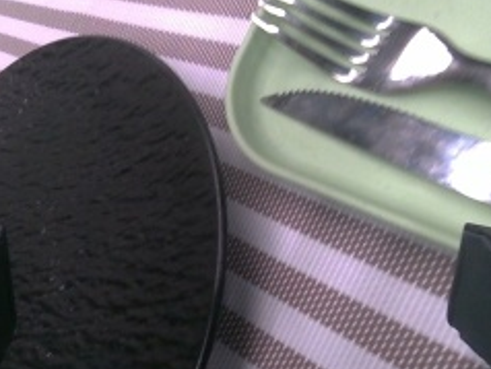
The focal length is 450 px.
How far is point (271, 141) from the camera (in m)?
0.156
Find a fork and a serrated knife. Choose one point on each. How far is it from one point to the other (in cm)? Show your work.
Fork: pixel (382, 54), depth ≈ 14.2 cm
Serrated knife: pixel (467, 163), depth ≈ 12.2 cm
Gap in the image plane ≈ 4.0 cm
Depth gap = 14.2 - 12.2 = 2.0 cm
Total distance = √(gap in the image plane² + depth gap²) = √(4.0² + 2.0²) = 4.5 cm
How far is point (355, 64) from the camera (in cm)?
14.6
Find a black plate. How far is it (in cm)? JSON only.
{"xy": [75, 159], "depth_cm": 20.2}
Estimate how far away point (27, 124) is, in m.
0.223
